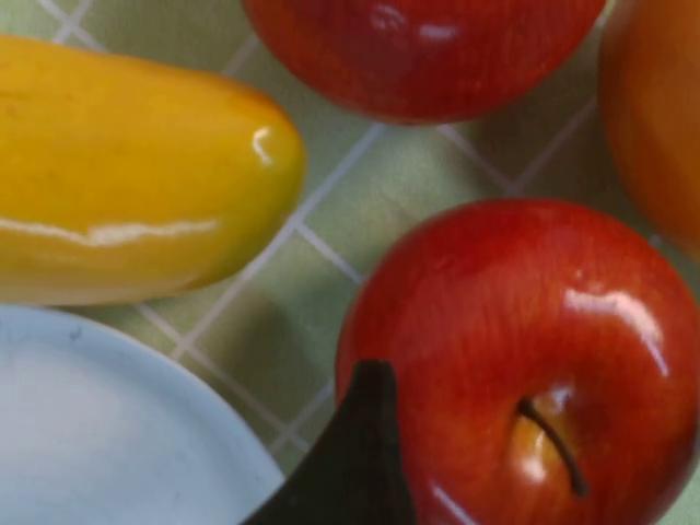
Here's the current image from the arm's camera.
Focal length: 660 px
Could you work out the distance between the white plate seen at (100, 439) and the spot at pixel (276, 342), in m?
0.057 m.
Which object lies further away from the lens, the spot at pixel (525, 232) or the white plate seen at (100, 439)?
The white plate seen at (100, 439).
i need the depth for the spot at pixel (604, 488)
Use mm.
122 mm.
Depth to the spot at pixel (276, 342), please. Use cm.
18.6 cm.
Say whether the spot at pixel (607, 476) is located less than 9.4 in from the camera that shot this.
Yes.
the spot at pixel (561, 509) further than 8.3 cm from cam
Yes.
